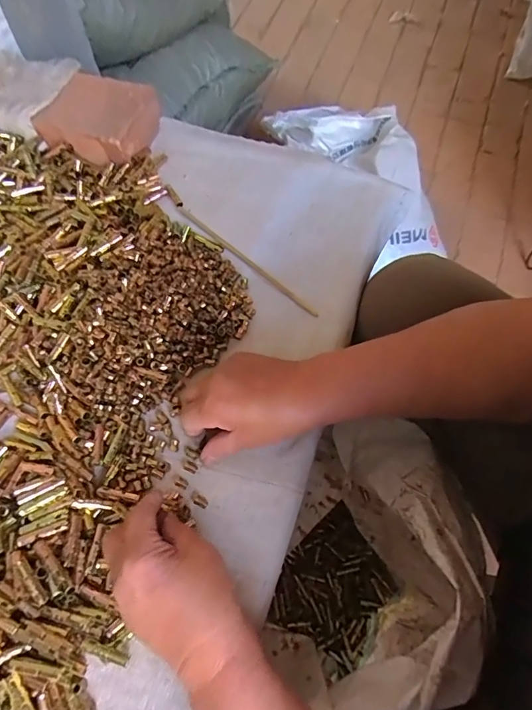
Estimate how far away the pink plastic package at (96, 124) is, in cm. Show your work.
Edge pixels: (32, 118), (159, 118)
True size ≈ 16.8 cm
Apparent size = 159 - 32 = 127 px
Focal length ≈ 440 px
Depth = focal length × true size / apparent size = 440 × 16.8 / 127 = 58.2 cm
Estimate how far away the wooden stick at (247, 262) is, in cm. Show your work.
Edge pixels: (177, 207), (317, 316)
True size ≈ 20.7 cm
Apparent size = √((317 - 177)² + (316 - 207)²) = 177 px
Depth = focal length × true size / apparent size = 440 × 20.7 / 177 = 51.5 cm
